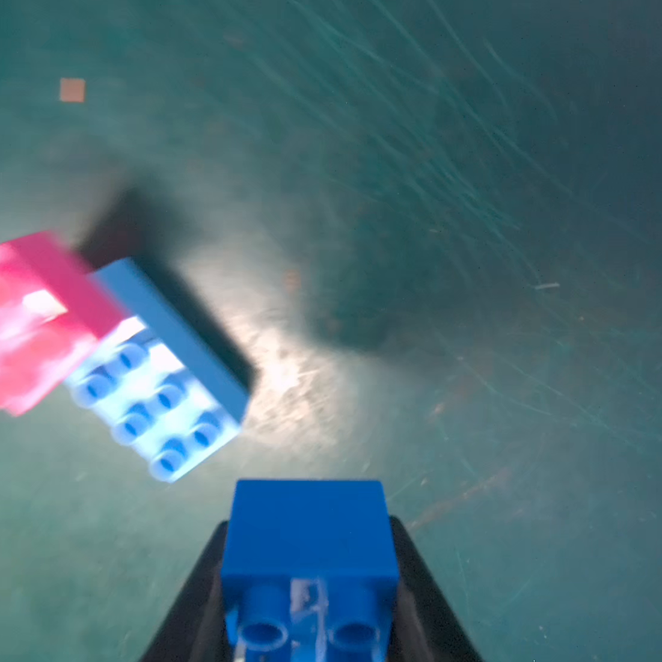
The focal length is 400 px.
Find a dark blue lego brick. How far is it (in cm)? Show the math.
Pixel: (309, 573)
Opposite edges: (223, 587), (395, 589)
Size in the image = √((395 − 223)² + (589 − 587)²) = 172 px
Real size ≈ 3.0 cm
Depth = focal length × real size ÷ size in the image = 400 × 3.0 ÷ 172 = 7.0 cm
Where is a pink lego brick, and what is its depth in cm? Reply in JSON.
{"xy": [25, 315], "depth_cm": 10.0}
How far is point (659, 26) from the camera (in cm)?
10.4
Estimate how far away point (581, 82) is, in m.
0.109
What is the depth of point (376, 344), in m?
0.138
